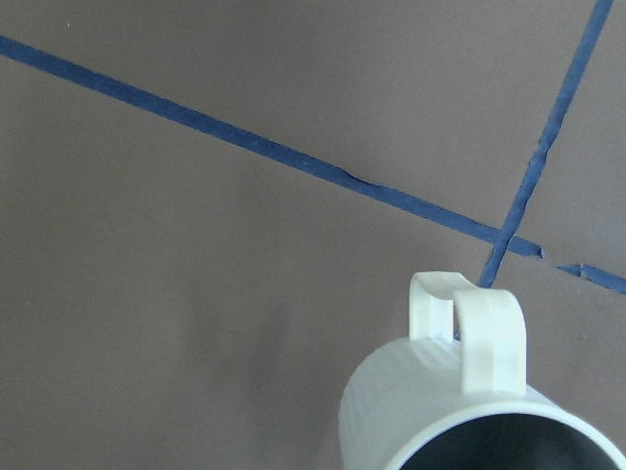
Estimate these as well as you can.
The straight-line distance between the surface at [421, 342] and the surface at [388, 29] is 18.4 cm.
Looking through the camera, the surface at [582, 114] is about 31.2 cm away.
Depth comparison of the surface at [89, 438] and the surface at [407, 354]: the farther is the surface at [89, 438].
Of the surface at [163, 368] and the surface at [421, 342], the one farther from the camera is the surface at [163, 368].
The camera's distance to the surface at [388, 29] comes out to 29.5 cm.
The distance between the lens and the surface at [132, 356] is 31.7 cm.
